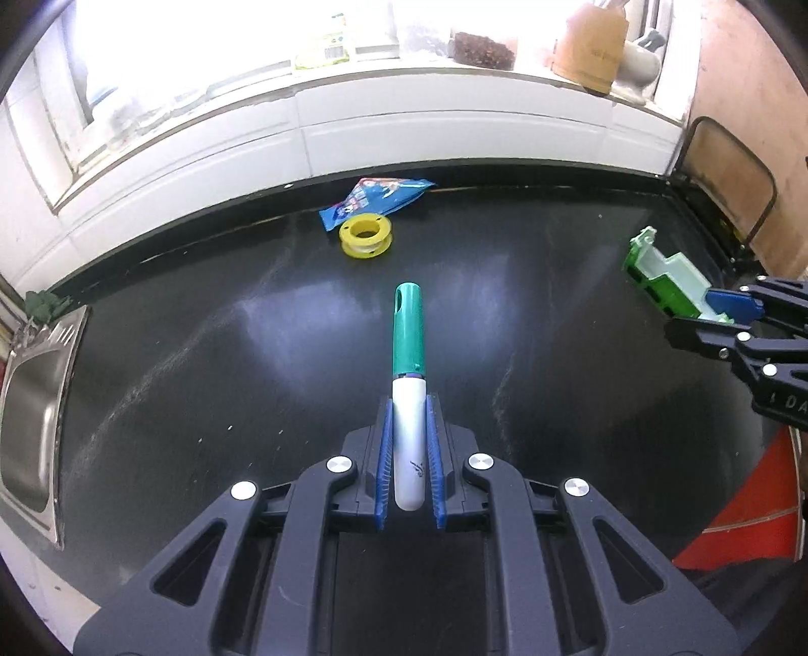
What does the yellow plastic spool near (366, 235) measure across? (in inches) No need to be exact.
About 2 in.
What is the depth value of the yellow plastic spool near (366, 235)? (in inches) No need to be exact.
About 13 in.
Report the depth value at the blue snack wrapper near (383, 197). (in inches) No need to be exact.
About 14 in.
